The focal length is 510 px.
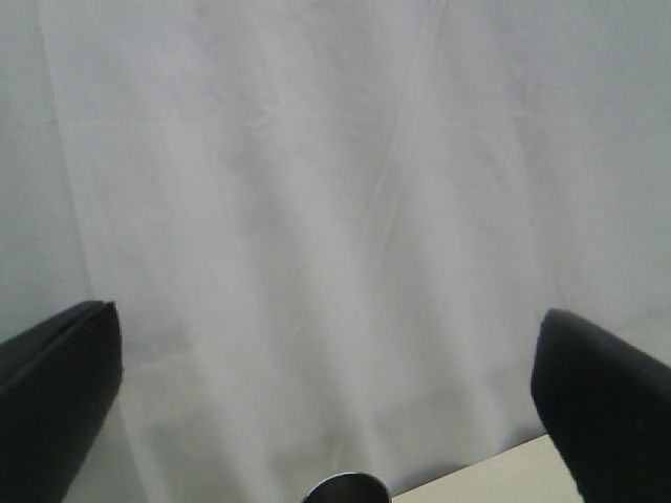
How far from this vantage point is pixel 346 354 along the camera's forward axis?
63.2 centimetres

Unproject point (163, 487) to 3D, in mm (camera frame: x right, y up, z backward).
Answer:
(-192, -293, -588)

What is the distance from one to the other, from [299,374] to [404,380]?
0.453 feet

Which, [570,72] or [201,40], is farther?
[570,72]

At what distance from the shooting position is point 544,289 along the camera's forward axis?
2.278 ft

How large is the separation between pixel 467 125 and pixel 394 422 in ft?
1.267

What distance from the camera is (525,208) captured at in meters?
0.670

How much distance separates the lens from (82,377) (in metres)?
0.103

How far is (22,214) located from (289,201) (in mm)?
267

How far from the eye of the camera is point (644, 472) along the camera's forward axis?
8.3 cm

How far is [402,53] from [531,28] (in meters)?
0.173

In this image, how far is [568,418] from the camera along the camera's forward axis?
10.6 centimetres

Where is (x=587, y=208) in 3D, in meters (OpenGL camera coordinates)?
(0.338, 0.027, -0.694)

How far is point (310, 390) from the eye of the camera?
625 mm

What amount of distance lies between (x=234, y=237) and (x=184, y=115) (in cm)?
14.0

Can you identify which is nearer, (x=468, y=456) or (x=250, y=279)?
(x=250, y=279)

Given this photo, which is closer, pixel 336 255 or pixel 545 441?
pixel 336 255

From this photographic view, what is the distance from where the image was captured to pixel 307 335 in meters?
0.614

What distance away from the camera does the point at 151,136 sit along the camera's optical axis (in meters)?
0.536

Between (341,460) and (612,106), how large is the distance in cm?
57.5

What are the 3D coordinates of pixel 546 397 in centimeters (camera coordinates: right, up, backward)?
(4.7, -3.7, -11.5)
